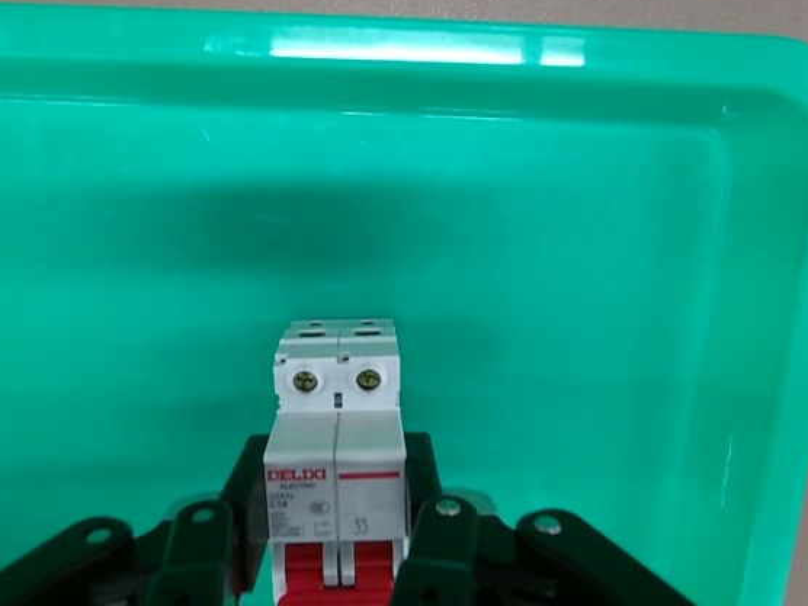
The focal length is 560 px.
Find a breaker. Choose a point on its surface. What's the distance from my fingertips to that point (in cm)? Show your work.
Where the fingertips would meet: at (338, 464), depth ~ 16.4 cm
Breaker: at (334, 457), depth ~ 14.2 cm
Forward = object depth - fingertip depth = 14.2 - 16.4 = -2.2 cm
Right of the fingertips ~ 0.1 cm
Down from the fingertips ~ -1.0 cm
Distance = sqrt(forward**2 + right**2 + down**2) = sqrt((-2.2)**2 + 0.1**2 + (-1.0)**2) = 2.4 cm
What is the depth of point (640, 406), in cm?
20.5
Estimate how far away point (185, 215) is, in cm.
18.8
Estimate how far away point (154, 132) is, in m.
0.18
